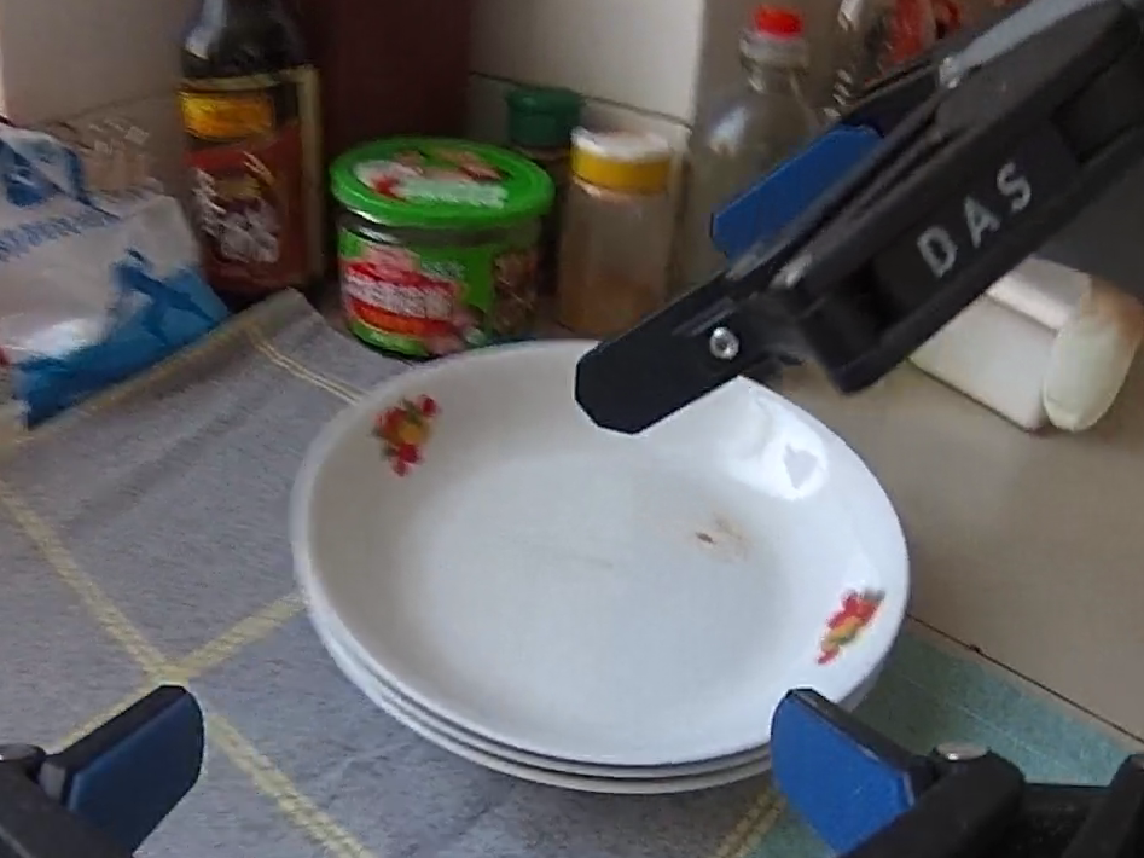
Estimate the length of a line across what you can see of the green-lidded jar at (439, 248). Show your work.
True size ≈ 9.6 cm
Edge pixels: (336, 248), (540, 248)
Size in the image = 540 - 336 = 204 px
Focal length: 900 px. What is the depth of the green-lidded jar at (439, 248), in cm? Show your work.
Distance = focal length × true size / size in the image = 900 × 9.6 / 204 = 42.4 cm
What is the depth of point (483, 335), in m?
0.420
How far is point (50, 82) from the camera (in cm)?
40.7
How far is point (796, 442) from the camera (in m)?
0.303
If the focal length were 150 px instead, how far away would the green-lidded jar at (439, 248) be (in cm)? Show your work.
Distance = focal length × true size / size in the image = 150 × 9.6 / 204 = 7.1 cm
